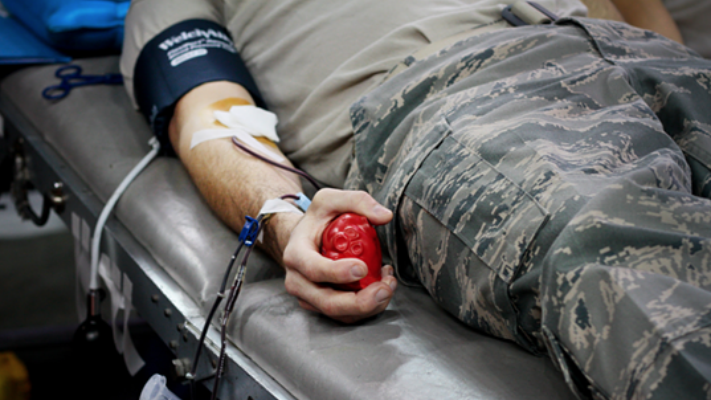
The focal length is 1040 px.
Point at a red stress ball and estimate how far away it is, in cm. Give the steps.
Pixel: (354, 247)
Endpoints: (338, 216), (371, 282)
Size in pixels = √((371 − 338)² + (282 − 216)²) = 74 px
Actual size ≈ 7.4 cm
Distance from the camera = focal length × actual size / size in pixels = 1040 × 7.4 / 74 = 104.0 cm
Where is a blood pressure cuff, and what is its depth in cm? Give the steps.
Pixel: (186, 69)
Endpoints: (137, 98), (232, 41)
Size in pixels = √((232 − 137)² + (98 − 41)²) = 111 px
Actual size ≈ 14.8 cm
Distance from the camera = focal length × actual size / size in pixels = 1040 × 14.8 / 111 = 138.7 cm
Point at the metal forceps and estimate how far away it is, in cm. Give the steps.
Pixel: (77, 80)
Endpoints: (41, 92), (119, 74)
Size in pixels = √((119 − 41)² + (92 − 74)²) = 80 px
Actual size ≈ 12.0 cm
Distance from the camera = focal length × actual size / size in pixels = 1040 × 12.0 / 80 = 156.0 cm
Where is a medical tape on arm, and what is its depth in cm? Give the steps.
Pixel: (242, 129)
Endpoints: (193, 133), (274, 130)
Size in pixels = √((274 − 193)² + (133 − 130)²) = 81 px
Actual size ≈ 10.3 cm
Distance from the camera = focal length × actual size / size in pixels = 1040 × 10.3 / 81 = 132.2 cm
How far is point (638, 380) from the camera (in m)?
0.887
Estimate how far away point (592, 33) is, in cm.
121.3
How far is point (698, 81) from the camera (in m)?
1.170
